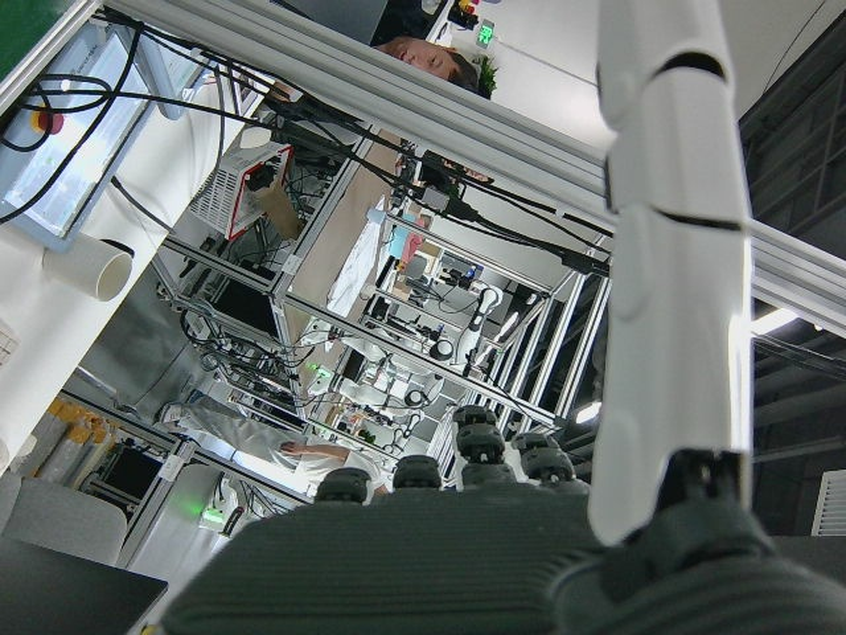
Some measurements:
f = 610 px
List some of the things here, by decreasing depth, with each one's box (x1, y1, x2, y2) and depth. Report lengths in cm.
1. gray chair: [0, 472, 127, 565]; 136.3 cm
2. white cup: [42, 233, 132, 302]; 91.7 cm
3. black flat panel: [0, 537, 168, 635]; 65.7 cm

